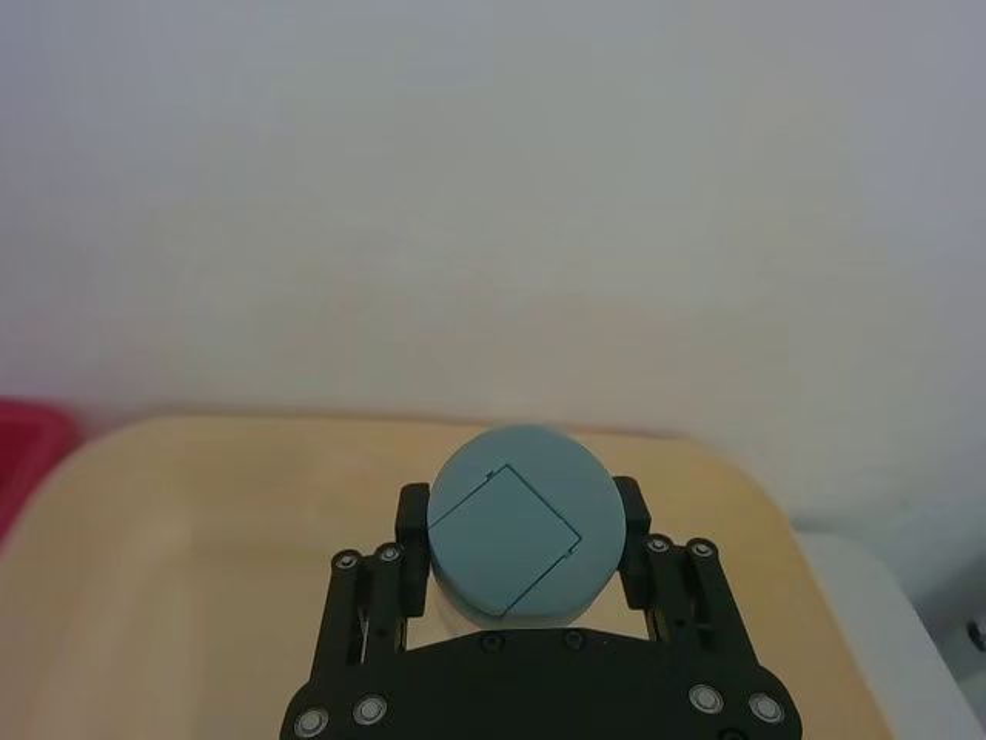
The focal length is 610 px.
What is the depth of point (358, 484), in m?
0.340
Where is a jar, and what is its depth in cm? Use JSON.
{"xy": [524, 517], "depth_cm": 14.9}
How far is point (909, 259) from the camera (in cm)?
26.3
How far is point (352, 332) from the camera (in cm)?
28.9
